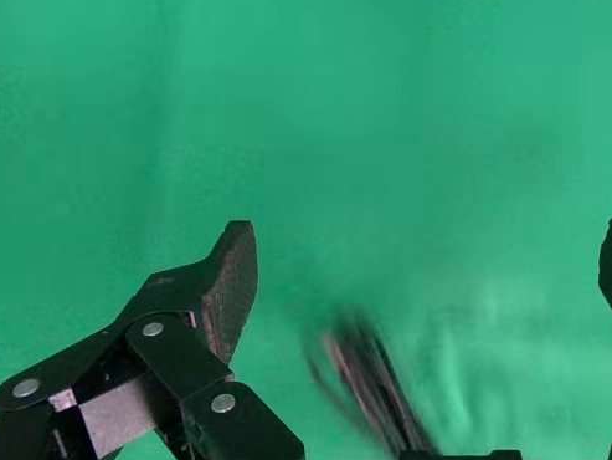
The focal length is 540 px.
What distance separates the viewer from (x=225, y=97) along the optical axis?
0.26m

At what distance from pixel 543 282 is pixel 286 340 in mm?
135

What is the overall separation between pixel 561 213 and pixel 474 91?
7.8 cm

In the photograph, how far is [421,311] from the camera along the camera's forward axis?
270mm

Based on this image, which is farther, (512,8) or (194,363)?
(512,8)

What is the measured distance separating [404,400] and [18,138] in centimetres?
21.6

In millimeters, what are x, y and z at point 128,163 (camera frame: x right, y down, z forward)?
(-78, -30, 259)

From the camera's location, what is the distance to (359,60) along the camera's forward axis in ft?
0.84

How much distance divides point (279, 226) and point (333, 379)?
0.08m

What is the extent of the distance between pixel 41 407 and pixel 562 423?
26.8 cm

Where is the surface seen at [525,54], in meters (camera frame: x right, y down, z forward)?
(0.112, -0.090, 0.260)

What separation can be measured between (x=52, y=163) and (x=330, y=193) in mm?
123

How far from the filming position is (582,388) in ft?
0.90

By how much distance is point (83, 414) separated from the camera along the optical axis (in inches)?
3.85

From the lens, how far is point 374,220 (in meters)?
0.26

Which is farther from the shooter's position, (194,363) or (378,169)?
(378,169)

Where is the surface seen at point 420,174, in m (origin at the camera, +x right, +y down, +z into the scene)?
(0.057, -0.027, 0.262)

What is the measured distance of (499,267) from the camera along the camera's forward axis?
0.27 m

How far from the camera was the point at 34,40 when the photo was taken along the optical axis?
254 millimetres

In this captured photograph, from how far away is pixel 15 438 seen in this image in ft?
0.28

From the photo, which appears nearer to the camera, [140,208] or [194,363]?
[194,363]
